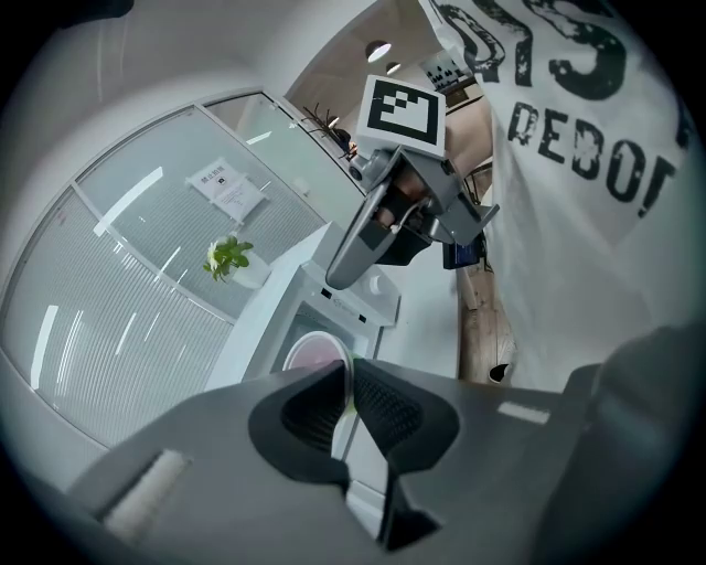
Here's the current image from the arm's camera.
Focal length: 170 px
Estimate the distance from the camera to point (360, 137). In metres, please. No need to be exact.
0.10
Estimate the distance from the camera to point (235, 381). In metres, please. No need to be exact.
0.18
Estimate the distance from the camera to the cup at (311, 354). In metres, please. No need to be exact.
0.13
Estimate the distance from the camera to point (199, 287). In metres, please. No need to be exact.
0.71
Estimate the distance from the camera to point (284, 412). In metres, please. No need to be exact.
0.05
Estimate the distance from the camera to point (206, 213). In metres, please. No need to be exact.
0.78
Tell me the distance from the viewpoint to point (243, 247). In metres, please. No need to be exact.
0.31
